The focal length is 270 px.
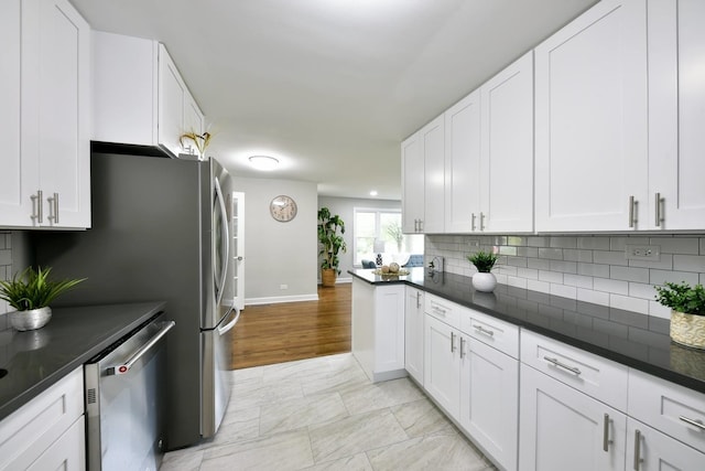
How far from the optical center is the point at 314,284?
559 centimetres

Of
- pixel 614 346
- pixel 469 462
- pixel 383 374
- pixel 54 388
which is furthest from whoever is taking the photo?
pixel 383 374

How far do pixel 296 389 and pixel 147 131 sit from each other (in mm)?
2216

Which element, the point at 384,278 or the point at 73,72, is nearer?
the point at 73,72

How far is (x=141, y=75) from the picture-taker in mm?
1530

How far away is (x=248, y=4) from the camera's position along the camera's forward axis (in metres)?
1.27

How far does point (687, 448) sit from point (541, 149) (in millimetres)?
1321

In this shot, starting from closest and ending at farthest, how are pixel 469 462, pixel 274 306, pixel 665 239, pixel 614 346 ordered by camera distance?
pixel 614 346 < pixel 665 239 < pixel 469 462 < pixel 274 306

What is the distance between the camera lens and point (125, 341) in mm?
1163

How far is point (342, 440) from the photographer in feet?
5.75

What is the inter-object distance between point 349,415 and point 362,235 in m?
6.07

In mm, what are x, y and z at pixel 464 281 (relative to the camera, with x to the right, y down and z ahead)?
(988, 409, 2348)

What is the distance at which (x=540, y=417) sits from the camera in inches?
47.8

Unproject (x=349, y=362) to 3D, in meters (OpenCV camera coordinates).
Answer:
(-0.03, 1.34, 2.82)

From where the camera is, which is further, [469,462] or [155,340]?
[469,462]

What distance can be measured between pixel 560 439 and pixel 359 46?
7.15 ft

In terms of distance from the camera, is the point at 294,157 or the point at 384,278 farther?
the point at 294,157

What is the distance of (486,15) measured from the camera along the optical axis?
4.34 feet

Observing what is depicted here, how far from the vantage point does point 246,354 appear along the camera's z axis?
3021 millimetres

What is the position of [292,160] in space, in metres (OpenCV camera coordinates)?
(-0.89, -1.11, 3.93)

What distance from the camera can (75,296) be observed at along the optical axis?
1466 millimetres

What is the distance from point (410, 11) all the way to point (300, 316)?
4140 millimetres

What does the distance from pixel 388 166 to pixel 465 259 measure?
2.22 meters
